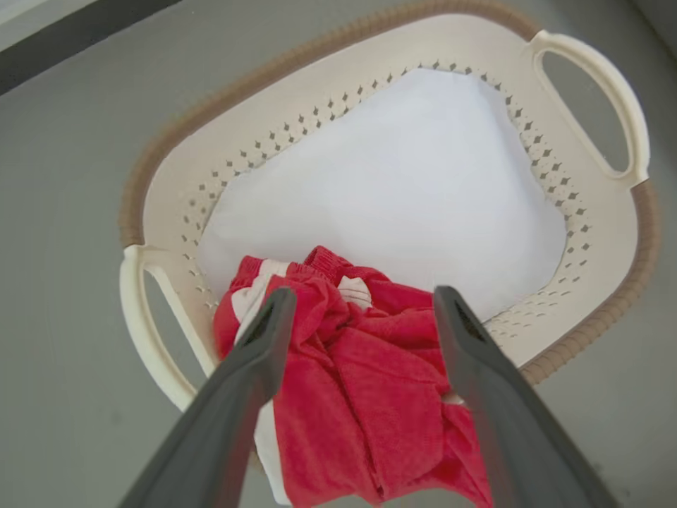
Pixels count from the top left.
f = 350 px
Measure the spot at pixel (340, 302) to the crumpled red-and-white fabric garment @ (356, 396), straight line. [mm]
60 mm.

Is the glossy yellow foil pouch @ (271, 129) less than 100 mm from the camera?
I can't find the glossy yellow foil pouch in this picture.

